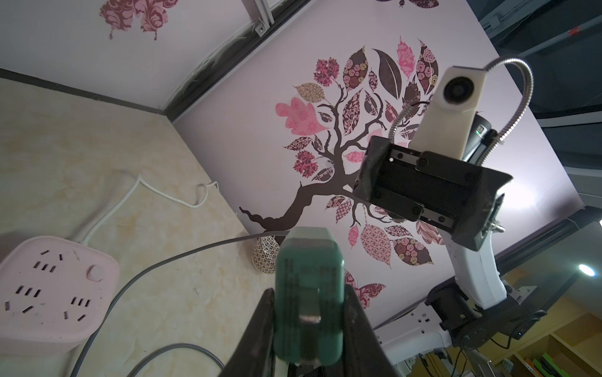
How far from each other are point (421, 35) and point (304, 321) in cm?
83.1

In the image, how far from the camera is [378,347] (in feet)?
0.20

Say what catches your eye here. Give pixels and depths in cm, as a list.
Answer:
- green plug [307, 293]: 7.6 cm

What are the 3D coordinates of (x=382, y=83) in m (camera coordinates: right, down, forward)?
(0.253, -0.292, 0.678)

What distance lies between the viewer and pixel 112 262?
0.897 ft

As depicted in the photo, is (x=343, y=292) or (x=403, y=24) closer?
(x=343, y=292)

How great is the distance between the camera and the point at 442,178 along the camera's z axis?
0.662 ft

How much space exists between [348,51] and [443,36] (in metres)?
0.29

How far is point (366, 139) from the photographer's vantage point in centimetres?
70.0

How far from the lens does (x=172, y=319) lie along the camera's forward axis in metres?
0.33

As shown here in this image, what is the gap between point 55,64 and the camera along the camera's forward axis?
0.39 metres

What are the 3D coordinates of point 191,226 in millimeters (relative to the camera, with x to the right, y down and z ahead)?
(-255, 97, 481)

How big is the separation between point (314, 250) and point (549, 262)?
1.03m

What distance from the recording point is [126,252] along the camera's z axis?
0.33 metres

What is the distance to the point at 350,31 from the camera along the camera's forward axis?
0.67 meters

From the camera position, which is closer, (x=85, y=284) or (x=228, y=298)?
(x=85, y=284)

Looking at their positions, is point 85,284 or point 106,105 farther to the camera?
point 106,105

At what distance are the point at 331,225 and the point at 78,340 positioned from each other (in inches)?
24.53
